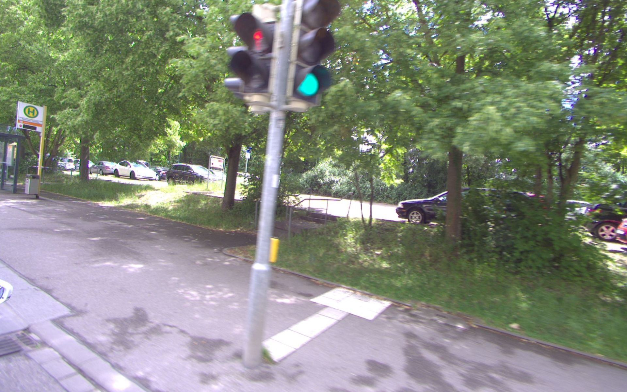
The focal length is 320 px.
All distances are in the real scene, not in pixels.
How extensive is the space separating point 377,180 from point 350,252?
110 inches

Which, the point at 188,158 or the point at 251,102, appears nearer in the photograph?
the point at 251,102

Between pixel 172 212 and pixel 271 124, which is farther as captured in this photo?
pixel 172 212

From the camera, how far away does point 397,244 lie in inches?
335

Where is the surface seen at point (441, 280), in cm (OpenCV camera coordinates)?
(238, 137, 608)

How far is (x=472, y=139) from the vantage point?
154 inches

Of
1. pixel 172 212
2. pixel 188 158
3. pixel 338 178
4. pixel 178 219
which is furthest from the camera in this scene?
pixel 188 158

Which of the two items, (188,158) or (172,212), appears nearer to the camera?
(172,212)

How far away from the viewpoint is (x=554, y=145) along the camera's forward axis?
729 cm

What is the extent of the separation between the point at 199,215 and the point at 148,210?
2.41 meters

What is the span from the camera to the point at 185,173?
2180 cm

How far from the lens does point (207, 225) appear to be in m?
10.1

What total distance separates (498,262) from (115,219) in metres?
10.2

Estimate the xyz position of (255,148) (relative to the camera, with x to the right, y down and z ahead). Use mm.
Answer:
(-2125, -1937, 11463)

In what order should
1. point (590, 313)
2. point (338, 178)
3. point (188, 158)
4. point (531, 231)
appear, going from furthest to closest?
point (188, 158)
point (338, 178)
point (531, 231)
point (590, 313)

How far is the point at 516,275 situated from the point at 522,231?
0.96 m

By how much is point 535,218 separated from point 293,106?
6661 mm

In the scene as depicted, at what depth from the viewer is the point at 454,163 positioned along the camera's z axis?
796 centimetres

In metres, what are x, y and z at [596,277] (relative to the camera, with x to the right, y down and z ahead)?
(5.66, 1.41, 6.47)

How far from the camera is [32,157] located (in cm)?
2311

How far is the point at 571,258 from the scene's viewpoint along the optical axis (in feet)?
21.7

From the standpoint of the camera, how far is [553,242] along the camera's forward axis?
666cm

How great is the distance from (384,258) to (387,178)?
201 inches
